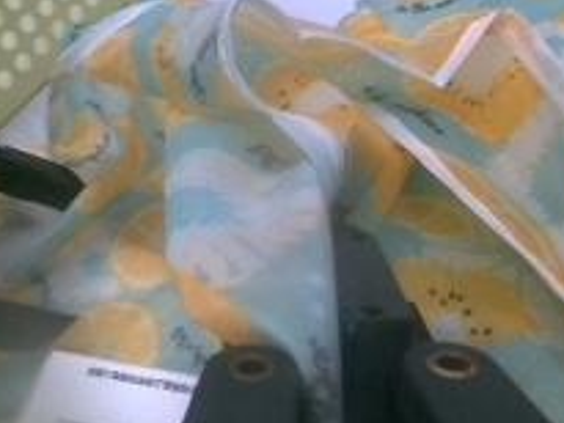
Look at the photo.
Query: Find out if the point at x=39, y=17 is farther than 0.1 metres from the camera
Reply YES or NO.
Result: YES
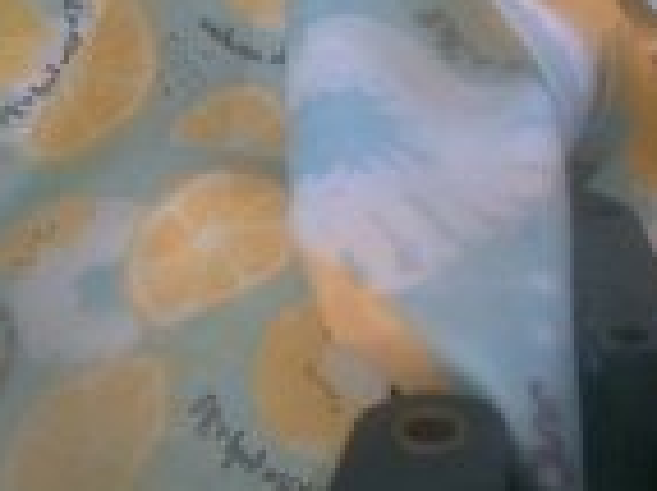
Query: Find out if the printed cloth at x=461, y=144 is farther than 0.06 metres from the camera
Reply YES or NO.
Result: YES
